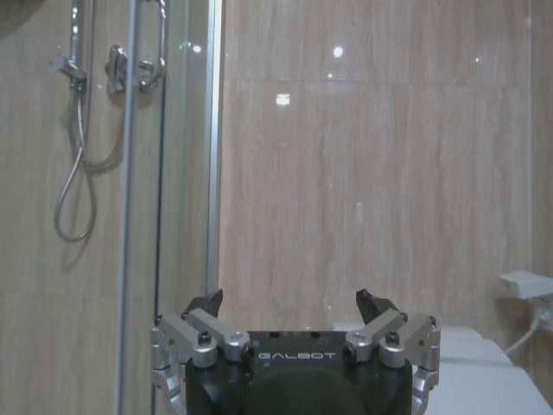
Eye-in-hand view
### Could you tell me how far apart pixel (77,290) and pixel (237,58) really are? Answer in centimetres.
Around 79.8 cm

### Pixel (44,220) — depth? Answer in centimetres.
Around 95.8 cm

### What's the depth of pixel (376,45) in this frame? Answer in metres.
Around 0.944 m

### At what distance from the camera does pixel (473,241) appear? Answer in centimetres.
Around 85.9 cm

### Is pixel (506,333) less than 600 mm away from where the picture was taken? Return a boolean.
False

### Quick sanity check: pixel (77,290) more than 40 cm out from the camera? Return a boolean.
True

